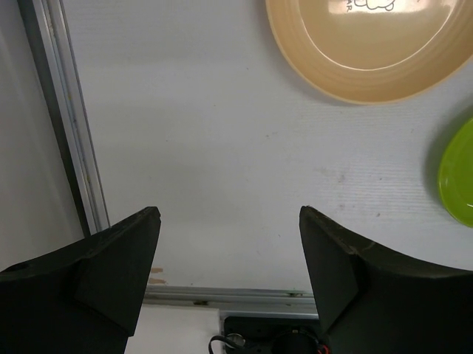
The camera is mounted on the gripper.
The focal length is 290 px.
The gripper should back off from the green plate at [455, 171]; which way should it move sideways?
Left.
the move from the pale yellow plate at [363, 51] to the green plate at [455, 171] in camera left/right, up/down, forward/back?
Right 10.8cm, down 11.0cm and forward 3.1cm.
